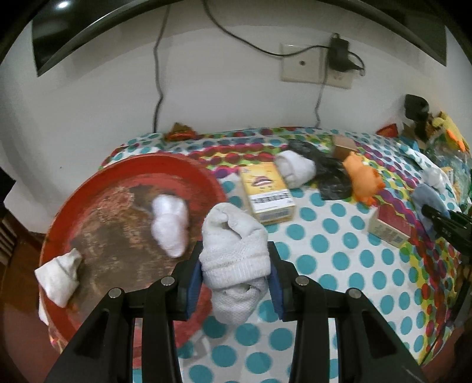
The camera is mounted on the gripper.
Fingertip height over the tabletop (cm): 7.0
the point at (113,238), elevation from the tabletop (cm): 0.0
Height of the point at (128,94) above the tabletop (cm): 13.3
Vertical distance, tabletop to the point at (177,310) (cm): 11.6
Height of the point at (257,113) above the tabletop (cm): 3.7
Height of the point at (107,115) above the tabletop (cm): 10.1
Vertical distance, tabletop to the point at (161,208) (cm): 3.8
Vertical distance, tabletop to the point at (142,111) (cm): 8.1
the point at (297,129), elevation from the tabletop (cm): 0.0
